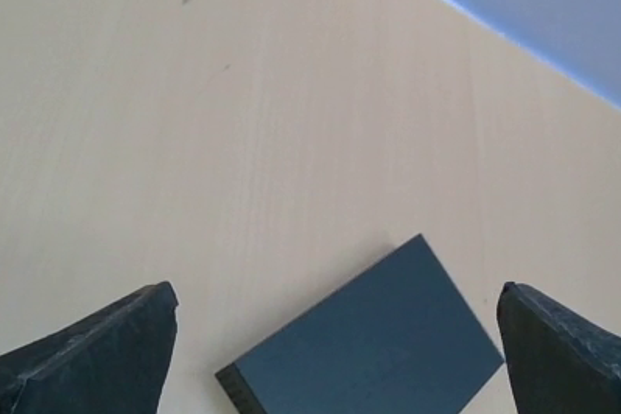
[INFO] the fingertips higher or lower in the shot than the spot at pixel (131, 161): lower
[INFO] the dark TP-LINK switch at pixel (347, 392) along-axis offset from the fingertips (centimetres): 5.1
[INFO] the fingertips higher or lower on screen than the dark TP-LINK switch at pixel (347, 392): higher
